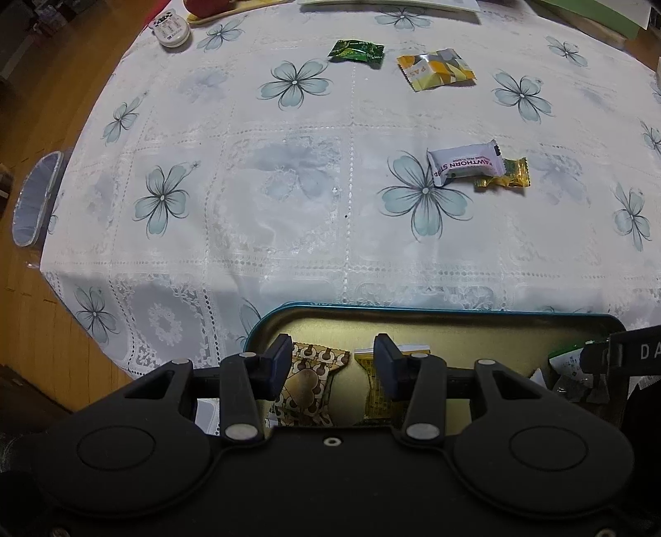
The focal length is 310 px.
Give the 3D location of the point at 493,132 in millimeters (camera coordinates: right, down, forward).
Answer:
(154, -132, 247)

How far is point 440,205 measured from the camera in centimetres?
23.8

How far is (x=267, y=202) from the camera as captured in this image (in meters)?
0.255

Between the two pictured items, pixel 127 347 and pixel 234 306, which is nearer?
pixel 234 306

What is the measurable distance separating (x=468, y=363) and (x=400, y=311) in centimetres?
7.2

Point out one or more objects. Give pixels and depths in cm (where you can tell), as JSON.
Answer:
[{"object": "tin", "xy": [453, 313], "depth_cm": 18.6}, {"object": "bin", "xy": [34, 198]}, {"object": "brown-patterned candy", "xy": [307, 386], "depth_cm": 19.6}]

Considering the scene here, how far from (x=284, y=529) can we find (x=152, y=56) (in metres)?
0.564

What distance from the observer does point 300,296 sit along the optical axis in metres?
0.234

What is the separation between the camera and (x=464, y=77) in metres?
0.252

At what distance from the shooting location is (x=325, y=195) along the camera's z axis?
9.88 inches

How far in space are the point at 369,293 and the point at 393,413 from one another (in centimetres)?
9.1

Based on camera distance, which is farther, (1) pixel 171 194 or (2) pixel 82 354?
(2) pixel 82 354

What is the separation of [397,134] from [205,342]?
0.263 meters

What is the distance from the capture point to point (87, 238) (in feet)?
0.914

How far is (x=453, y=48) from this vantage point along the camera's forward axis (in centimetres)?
27.5

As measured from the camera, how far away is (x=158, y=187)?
0.275 metres

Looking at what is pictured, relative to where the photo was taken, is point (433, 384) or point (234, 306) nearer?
point (433, 384)

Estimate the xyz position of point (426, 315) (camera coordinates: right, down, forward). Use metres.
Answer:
(0.064, 0.032, 0.204)
